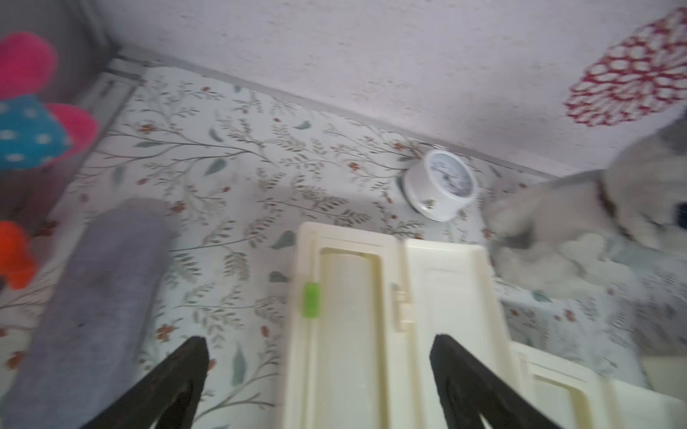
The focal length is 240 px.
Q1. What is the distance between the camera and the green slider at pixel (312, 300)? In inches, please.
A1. 6.5 in

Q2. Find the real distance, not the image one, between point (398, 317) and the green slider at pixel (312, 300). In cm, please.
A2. 6.6 cm

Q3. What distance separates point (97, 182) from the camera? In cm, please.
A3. 24.8 cm

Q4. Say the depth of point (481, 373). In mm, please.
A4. 71 mm

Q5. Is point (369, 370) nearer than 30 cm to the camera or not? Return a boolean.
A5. true

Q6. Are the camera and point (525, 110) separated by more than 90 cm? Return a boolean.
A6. false

